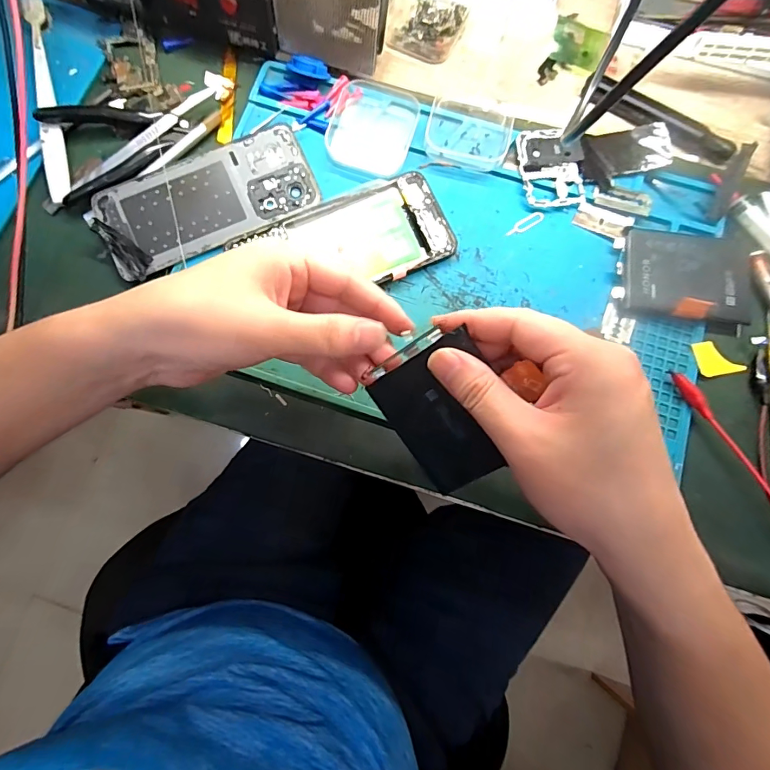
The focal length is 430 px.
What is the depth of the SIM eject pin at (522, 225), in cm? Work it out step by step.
Endpoints: (506, 236), (543, 213)
Real size ≈ 3.3 cm
Apparent size = sqrt((543 - 506)^2 + (236 - 213)^2) = 44 px
Depth = focal length * real size / apparent size = 430 * 3.3 / 44 = 32.2 cm
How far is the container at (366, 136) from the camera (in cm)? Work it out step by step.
Endpoints: (384, 86), (357, 172)
Real size ≈ 7.0 cm
Apparent size = sqrt((384 - 357)^2 + (172 - 86)^2) = 90 px
Depth = focal length * real size / apparent size = 430 * 7.0 / 90 = 33.4 cm
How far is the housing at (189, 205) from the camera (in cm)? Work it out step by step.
Endpoints: (103, 242), (304, 154)
Real size ≈ 16.4 cm
Apparent size = sqrt((304 - 103)^2 + (242 - 154)^2) = 219 px
Depth = focal length * real size / apparent size = 430 * 16.4 / 219 = 32.2 cm
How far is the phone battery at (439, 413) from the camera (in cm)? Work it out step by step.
Endpoints: (406, 345), (492, 473)
Real size ≈ 8.3 cm
Apparent size = sqrt((492 - 406)^2 + (473 - 345)^2) = 154 px
Depth = focal length * real size / apparent size = 430 * 8.3 / 154 = 23.2 cm
